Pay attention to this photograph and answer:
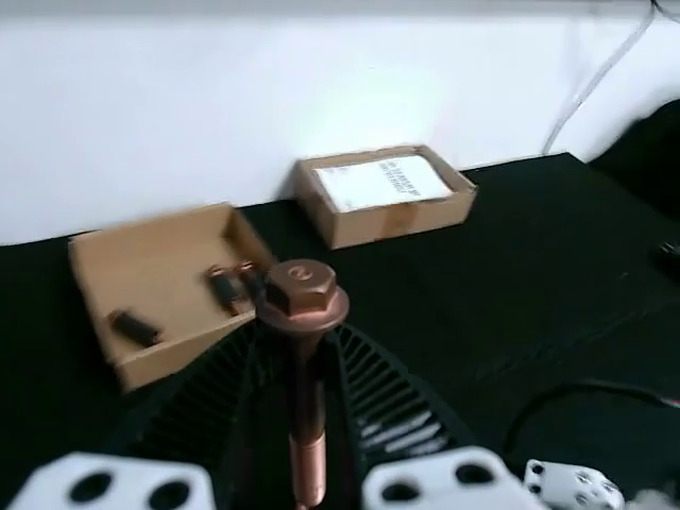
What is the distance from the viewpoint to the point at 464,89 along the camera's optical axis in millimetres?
561

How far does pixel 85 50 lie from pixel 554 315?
1.529ft

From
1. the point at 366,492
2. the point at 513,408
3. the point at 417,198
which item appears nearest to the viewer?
the point at 366,492

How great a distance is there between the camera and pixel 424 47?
1.644 ft

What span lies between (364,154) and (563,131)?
1.087 ft

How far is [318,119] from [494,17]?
217 mm

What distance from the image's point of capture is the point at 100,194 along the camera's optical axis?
17.89 inches

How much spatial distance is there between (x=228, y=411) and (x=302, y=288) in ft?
0.106

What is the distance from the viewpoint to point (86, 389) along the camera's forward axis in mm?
338

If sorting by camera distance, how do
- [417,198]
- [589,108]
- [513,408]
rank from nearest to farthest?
[513,408] < [417,198] < [589,108]

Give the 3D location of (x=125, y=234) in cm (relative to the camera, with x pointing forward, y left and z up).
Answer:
(41.4, 17.6, 1.3)

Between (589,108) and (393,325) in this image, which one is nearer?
(393,325)

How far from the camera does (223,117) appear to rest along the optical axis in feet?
1.496

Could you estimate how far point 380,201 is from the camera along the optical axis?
1.601 feet

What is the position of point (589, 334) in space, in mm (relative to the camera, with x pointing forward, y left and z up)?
(451, -239, -78)

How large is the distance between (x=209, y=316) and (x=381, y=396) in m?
0.320

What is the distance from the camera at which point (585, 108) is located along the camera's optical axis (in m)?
0.677

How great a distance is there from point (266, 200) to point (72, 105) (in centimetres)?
20.8

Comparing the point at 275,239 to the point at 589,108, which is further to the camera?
the point at 589,108

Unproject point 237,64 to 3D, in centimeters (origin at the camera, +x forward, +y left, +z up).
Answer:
(43.1, 8.4, 16.5)

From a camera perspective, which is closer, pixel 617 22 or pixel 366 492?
pixel 366 492

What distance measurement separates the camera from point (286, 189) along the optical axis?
0.542 m

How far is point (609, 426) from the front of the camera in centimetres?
38.9
